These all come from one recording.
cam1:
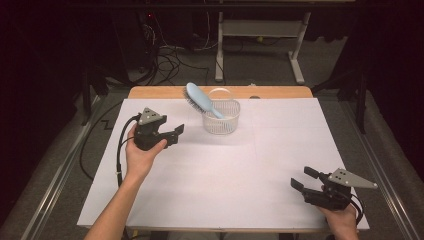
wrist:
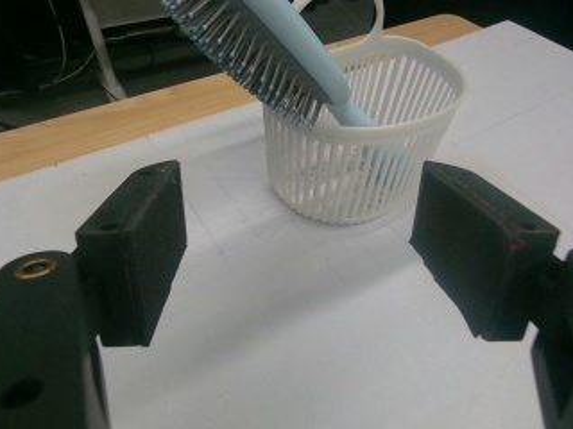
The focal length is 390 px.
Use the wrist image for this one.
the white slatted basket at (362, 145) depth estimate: 22.6 cm
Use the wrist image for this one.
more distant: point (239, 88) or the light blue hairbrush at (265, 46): point (239, 88)
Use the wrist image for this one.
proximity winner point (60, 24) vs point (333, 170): point (333, 170)
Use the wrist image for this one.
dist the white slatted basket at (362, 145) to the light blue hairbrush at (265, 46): 8.1 cm
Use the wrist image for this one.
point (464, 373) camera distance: 22.5 cm
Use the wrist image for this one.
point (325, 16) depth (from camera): 202.4 cm
